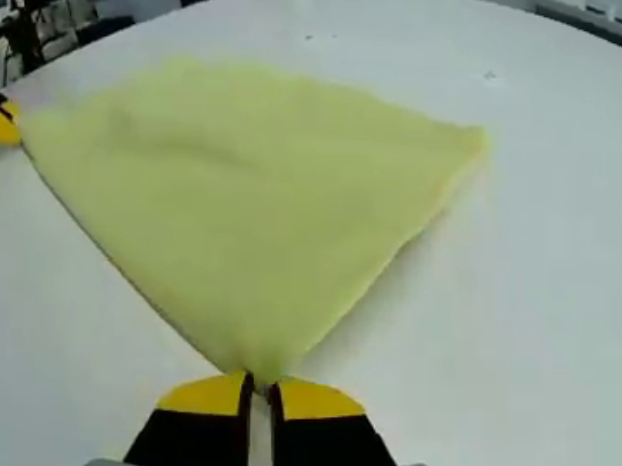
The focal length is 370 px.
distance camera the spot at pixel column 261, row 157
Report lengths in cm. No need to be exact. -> 21 cm.
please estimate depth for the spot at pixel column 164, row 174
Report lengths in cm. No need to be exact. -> Looks like 21 cm.
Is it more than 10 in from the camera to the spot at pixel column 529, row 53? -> yes
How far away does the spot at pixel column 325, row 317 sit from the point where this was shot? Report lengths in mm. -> It's roughly 138 mm from the lens.
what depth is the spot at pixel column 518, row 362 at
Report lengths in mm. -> Approximately 125 mm.
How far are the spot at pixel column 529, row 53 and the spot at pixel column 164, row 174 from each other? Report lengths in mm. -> Somewhere around 487 mm.
